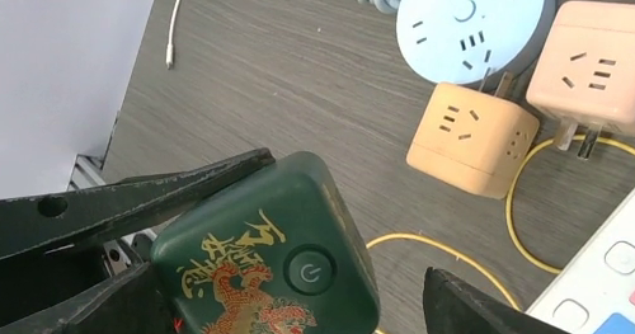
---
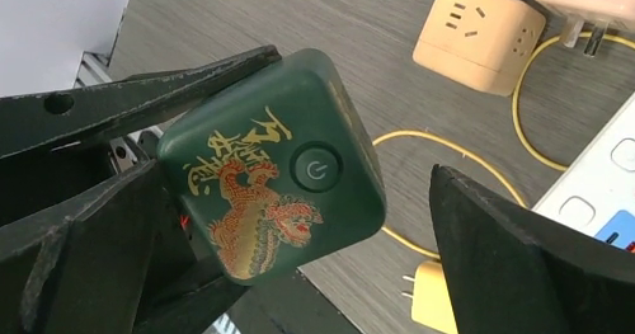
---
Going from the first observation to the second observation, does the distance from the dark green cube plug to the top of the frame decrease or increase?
Decrease

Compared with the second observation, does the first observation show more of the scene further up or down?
Up

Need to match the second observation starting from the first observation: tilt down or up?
Down

